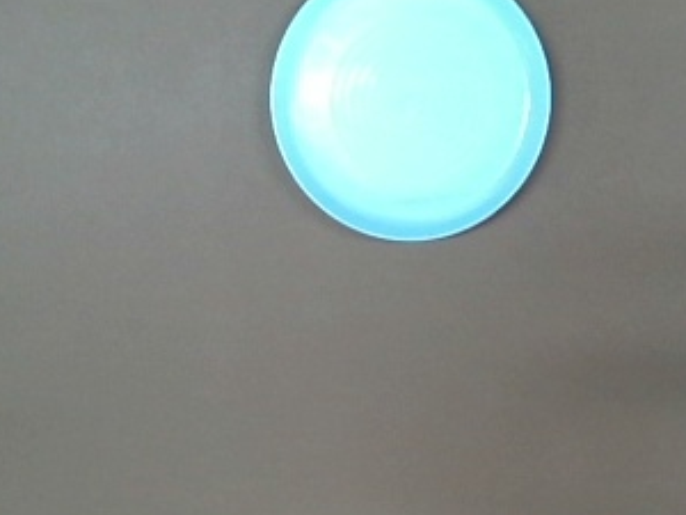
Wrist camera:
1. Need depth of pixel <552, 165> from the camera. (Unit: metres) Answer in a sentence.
The distance from the camera to pixel <552, 165> is 0.598 m.
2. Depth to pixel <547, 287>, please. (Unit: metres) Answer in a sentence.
Looking through the camera, pixel <547, 287> is about 0.609 m away.
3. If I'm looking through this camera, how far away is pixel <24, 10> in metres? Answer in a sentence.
Pixel <24, 10> sits 0.635 m from the camera.
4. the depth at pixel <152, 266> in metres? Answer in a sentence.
Seen from the camera, pixel <152, 266> lies at a depth of 0.646 m.
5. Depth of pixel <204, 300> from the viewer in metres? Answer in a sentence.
From the look of it, pixel <204, 300> is 0.644 m from the camera.
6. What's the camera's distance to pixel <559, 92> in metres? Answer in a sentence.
The distance between the lens and pixel <559, 92> is 0.591 m.
